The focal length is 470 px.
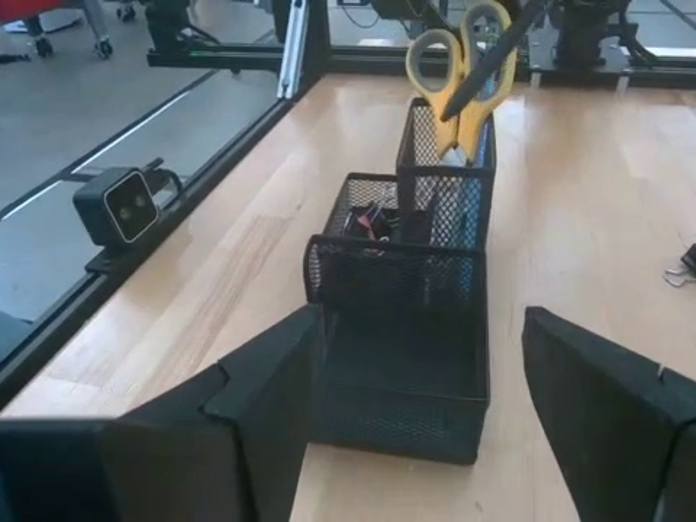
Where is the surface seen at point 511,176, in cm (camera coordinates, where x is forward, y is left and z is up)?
(41.8, -14.8, 7.7)

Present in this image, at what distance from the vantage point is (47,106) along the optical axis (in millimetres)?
2669

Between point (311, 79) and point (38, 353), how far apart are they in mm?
480

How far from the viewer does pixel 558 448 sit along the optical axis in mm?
87

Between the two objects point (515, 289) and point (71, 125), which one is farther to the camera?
point (71, 125)

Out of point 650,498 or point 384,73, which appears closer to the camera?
point 650,498

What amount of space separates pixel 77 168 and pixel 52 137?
1.337 feet

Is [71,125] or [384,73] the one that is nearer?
[384,73]

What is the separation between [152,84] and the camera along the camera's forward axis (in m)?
2.853

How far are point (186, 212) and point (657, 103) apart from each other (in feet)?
1.739

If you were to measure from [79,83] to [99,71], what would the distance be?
8.14 inches

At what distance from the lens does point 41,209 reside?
6.051ft

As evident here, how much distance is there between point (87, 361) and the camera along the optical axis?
0.286m

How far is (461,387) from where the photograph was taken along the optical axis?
24.5cm

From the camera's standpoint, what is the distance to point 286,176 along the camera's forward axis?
445 millimetres

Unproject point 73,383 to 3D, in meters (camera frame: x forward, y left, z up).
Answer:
(0.274, 0.153, -0.069)

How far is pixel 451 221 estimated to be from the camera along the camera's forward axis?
268 millimetres
